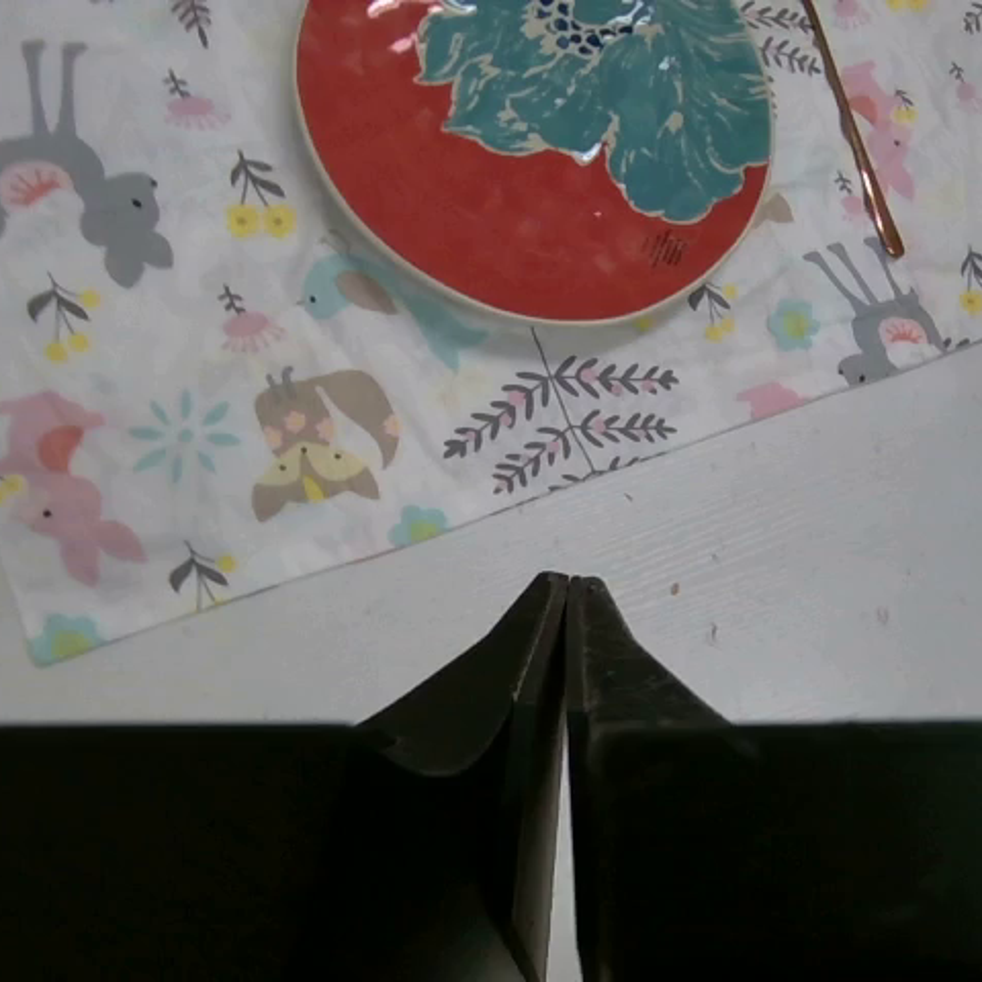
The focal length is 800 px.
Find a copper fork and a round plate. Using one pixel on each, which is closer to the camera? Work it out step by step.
Copper fork: at (874, 203), depth ≈ 41.2 cm
Round plate: at (557, 158), depth ≈ 36.5 cm
Comparison: 36.5 < 41.2
Closer: round plate
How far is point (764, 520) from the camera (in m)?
0.381
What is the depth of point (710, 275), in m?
0.361
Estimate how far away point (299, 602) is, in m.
0.326
